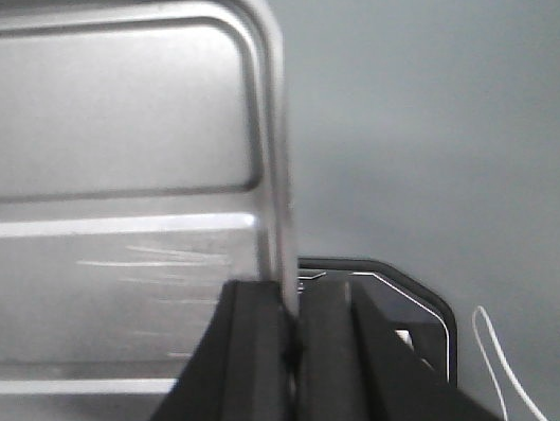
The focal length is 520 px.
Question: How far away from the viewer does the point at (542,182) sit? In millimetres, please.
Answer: around 909 mm

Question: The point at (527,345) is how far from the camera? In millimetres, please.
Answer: around 935 mm

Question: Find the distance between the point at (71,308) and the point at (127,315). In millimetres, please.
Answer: around 15 mm

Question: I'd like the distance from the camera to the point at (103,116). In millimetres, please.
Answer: around 119 mm

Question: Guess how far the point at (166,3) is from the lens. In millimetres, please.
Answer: around 109 mm

